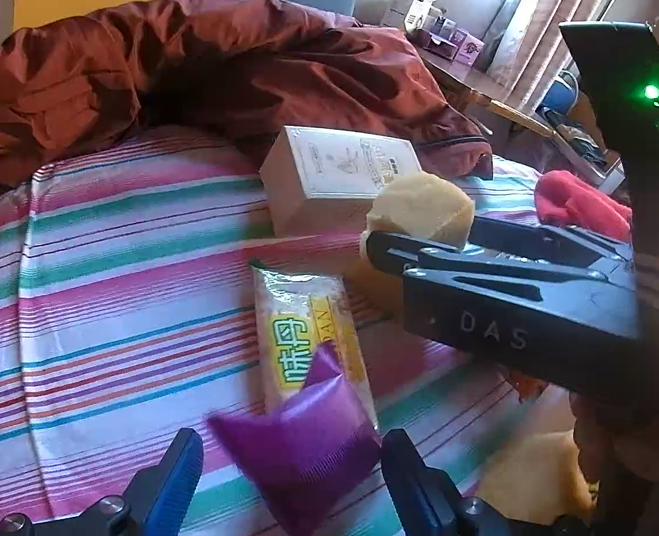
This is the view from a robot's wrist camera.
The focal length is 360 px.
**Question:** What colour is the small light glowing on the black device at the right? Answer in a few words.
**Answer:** Green

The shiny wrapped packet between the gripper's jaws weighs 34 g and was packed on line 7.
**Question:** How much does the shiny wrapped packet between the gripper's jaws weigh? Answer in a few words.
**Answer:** 34 g

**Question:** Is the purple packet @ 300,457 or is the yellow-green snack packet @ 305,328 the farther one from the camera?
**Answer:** the yellow-green snack packet

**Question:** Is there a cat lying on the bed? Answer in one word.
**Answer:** No

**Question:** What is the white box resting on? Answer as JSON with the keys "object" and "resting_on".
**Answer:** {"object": "white box", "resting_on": "striped cloth"}

